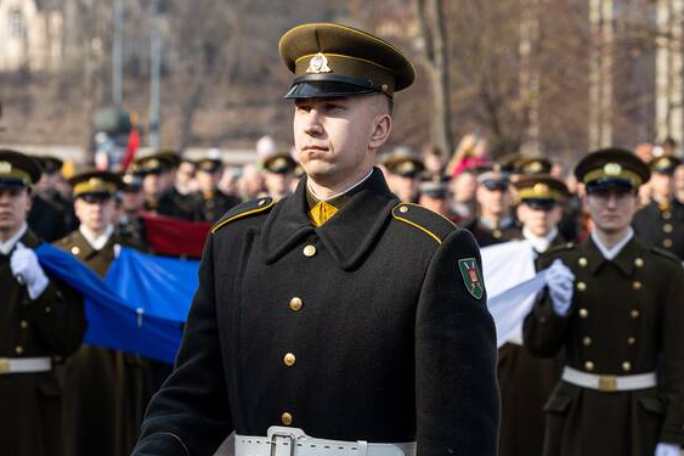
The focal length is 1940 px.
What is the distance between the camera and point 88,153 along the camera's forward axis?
155ft

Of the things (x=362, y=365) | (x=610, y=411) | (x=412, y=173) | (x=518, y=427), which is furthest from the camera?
(x=412, y=173)

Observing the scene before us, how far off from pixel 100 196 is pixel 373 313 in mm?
6275

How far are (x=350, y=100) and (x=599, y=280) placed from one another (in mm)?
3470

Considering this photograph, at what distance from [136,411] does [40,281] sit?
8.44ft

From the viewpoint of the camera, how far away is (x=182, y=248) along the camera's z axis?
43.7ft

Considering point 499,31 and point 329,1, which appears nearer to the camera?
point 499,31

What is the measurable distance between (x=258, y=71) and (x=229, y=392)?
76.0 metres

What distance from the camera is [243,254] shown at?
466cm

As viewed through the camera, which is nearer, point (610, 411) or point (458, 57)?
point (610, 411)

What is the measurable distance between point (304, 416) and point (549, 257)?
396 centimetres

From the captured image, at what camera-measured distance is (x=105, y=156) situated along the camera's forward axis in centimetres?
1938

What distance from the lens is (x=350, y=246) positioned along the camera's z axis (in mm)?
4510

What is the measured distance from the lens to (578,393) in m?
7.89

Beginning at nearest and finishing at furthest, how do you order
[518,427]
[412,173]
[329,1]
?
1. [518,427]
2. [412,173]
3. [329,1]

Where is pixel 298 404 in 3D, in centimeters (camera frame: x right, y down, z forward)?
(-10, 40, 440)

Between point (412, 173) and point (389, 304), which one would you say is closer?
point (389, 304)

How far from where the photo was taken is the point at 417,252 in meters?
4.42

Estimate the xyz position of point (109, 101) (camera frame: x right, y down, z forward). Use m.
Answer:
(-9.12, -4.97, 76.01)

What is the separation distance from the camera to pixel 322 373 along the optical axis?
4.39 metres

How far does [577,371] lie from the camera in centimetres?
794

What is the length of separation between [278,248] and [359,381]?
1.30 ft

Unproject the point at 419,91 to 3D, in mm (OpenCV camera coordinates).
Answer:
(1343, -2357, 33850)
